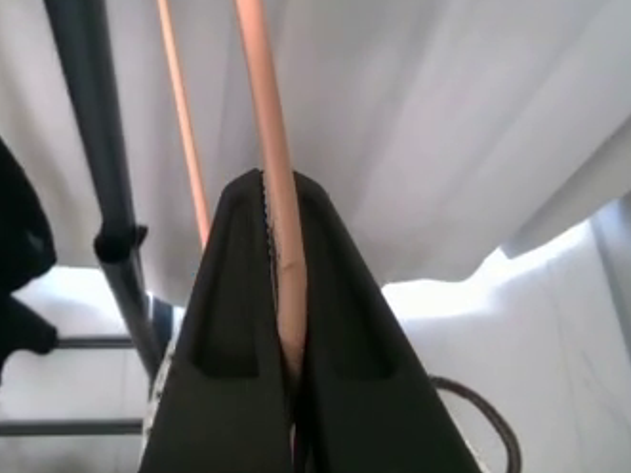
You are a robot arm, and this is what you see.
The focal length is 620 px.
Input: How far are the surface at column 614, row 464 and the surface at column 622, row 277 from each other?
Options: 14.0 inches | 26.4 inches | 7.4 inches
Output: 14.0 inches
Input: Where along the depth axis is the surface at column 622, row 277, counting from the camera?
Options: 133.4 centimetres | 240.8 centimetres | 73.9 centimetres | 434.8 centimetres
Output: 133.4 centimetres
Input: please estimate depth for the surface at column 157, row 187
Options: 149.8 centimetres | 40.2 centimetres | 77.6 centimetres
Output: 77.6 centimetres
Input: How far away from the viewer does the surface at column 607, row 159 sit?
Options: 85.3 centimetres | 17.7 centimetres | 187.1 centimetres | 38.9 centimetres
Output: 85.3 centimetres
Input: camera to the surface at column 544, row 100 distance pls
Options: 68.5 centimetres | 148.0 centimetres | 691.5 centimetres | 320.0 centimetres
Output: 68.5 centimetres
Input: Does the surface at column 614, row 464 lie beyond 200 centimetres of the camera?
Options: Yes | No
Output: No
